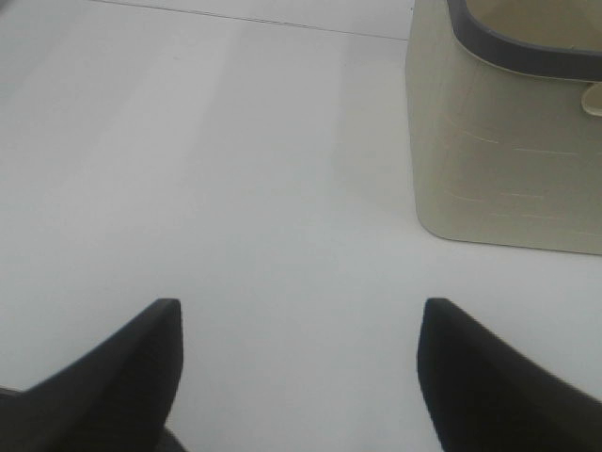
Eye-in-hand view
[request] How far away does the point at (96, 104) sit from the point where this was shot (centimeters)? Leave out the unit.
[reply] 56.8
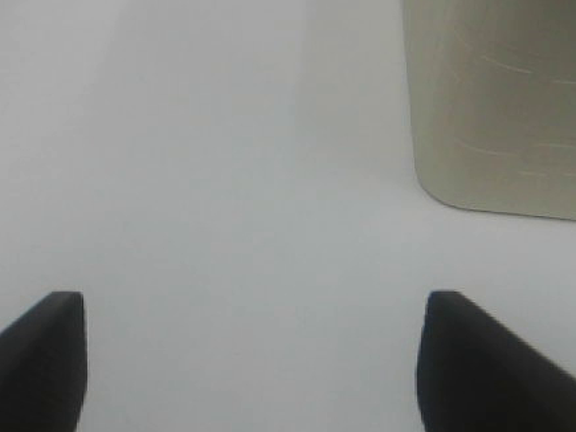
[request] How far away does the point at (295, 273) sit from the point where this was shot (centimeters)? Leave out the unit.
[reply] 42.9
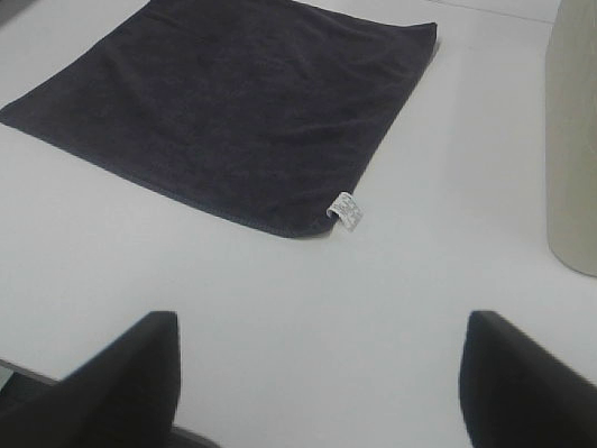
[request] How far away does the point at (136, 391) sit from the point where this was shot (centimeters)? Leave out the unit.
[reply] 9.6
